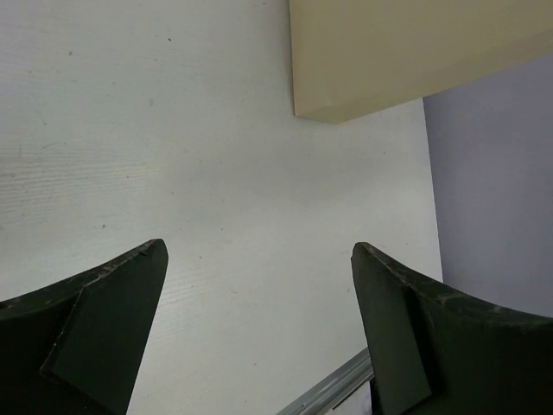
Prompt: Compute the depth of the table seen at (x=173, y=130) in camera coordinates.
Response: About 32.0 centimeters from the camera.

Prompt: If I'm looking through this camera, how far away is the surface at (x=225, y=360)?
Response: 34.5 centimeters or so.

Prompt: Between the surface at (x=452, y=301) and the surface at (x=195, y=281), which is nearer the lens?
Response: The closer one is the surface at (x=452, y=301).

Prompt: Find the distance between the surface at (x=390, y=316) and the camera.
Response: Maybe 10.2 centimeters.

Prompt: How distant is the table seen at (x=173, y=130) from the surface at (x=544, y=302)?
Response: Looks like 76.7 centimeters.

Prompt: Guess how far the surface at (x=268, y=321) is from the lens.
Response: 38.7 centimeters.

